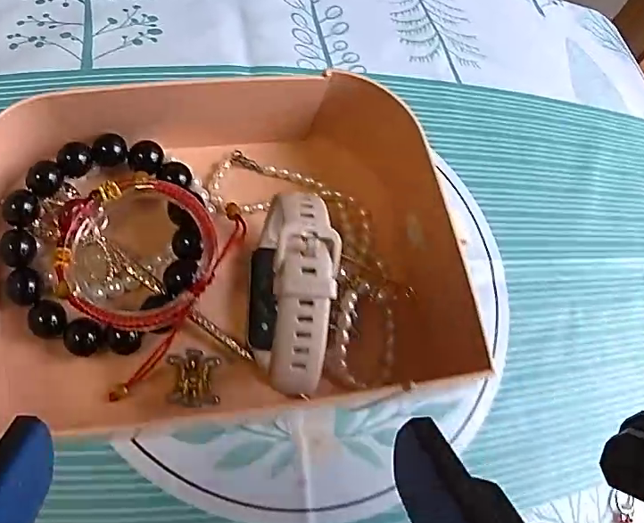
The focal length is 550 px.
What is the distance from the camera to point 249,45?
0.279 meters

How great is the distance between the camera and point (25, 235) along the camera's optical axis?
18.5cm

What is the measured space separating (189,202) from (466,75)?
0.666ft

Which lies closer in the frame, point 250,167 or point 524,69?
point 250,167

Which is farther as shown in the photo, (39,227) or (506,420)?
(506,420)

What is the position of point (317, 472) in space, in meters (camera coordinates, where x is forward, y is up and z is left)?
(0.204, -0.082, 0.000)

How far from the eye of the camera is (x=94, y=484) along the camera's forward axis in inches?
7.02

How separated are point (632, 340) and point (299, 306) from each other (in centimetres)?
21.6

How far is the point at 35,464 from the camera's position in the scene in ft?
0.301

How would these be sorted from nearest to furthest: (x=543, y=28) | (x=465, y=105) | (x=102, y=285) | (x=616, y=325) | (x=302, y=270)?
1. (x=302, y=270)
2. (x=102, y=285)
3. (x=616, y=325)
4. (x=465, y=105)
5. (x=543, y=28)

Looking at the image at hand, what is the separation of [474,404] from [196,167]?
0.534 ft

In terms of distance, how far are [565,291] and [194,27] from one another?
0.244 meters

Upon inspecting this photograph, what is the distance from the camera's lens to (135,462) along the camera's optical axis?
186 mm

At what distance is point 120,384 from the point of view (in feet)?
0.624

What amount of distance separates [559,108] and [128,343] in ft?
0.988

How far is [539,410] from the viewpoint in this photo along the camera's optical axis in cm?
24.2

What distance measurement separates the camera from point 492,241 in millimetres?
270

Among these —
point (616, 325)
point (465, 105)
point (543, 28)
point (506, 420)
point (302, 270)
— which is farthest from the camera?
point (543, 28)

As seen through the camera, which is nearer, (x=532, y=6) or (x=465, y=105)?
(x=465, y=105)

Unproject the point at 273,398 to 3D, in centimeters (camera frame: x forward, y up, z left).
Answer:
(20.8, -5.3, 1.8)

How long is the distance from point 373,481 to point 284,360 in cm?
7.6

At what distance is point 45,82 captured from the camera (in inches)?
9.38

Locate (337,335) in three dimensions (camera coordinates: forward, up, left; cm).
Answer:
(21.8, -2.9, -0.7)
